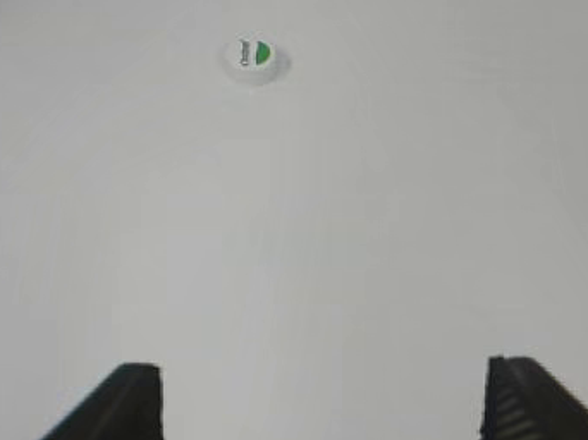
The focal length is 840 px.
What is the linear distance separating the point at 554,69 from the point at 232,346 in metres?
0.281

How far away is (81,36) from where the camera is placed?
529 mm

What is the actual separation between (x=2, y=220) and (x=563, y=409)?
1.256 feet

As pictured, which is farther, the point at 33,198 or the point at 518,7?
the point at 518,7

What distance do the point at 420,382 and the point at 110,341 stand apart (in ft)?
0.475

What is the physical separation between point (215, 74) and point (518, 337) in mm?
239

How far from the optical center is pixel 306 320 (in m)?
0.406

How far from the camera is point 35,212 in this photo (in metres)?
0.441

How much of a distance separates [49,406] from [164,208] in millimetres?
120

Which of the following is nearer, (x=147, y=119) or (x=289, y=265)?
(x=289, y=265)

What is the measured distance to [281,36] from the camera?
0.538 m

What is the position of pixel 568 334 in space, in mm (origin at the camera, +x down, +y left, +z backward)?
(56, -134, -406)

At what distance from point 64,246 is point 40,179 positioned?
0.157ft

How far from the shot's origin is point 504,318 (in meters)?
0.410

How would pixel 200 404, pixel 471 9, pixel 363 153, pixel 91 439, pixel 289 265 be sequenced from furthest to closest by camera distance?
pixel 471 9
pixel 363 153
pixel 289 265
pixel 200 404
pixel 91 439

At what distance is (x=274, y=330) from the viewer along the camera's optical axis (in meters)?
0.402

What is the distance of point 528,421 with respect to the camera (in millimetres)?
96

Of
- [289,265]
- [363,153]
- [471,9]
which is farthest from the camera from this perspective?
[471,9]

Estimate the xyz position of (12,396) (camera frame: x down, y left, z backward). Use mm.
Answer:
(77, 123, -375)

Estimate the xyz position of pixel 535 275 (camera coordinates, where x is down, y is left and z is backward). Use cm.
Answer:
(2.9, -12.4, -42.8)

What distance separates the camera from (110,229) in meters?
0.436

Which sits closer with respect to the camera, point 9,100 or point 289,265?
point 289,265

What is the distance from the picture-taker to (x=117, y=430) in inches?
3.79
